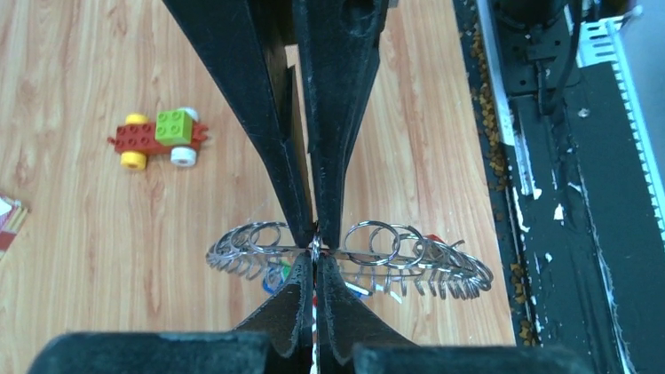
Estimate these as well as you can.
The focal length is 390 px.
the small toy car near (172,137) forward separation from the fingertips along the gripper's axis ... 0.241 m
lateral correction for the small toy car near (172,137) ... left
